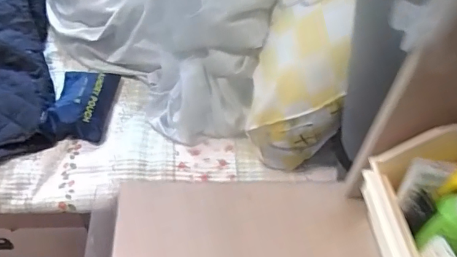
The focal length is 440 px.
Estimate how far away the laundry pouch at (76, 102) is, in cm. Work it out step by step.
Edges: (79, 72), (60, 140)
Actual size ≈ 17.2 cm
Apparent size = √((79 − 60)² + (140 − 72)²) = 71 px
Depth = focal length × actual size / apparent size = 440 × 17.2 / 71 = 106.6 cm
